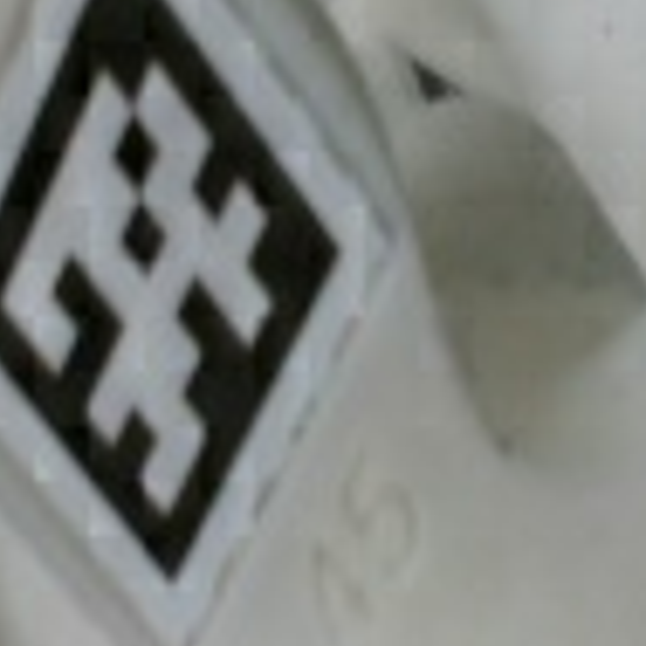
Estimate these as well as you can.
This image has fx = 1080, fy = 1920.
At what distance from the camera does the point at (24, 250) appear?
0.075 m
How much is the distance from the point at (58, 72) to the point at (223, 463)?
0.020 m
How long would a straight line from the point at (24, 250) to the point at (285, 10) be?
0.021 m
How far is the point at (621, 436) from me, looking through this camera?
0.084 m
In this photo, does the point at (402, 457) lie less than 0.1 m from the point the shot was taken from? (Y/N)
Y
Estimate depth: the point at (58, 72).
0.073 m
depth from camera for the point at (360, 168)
0.076 m
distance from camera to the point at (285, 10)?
0.075 m
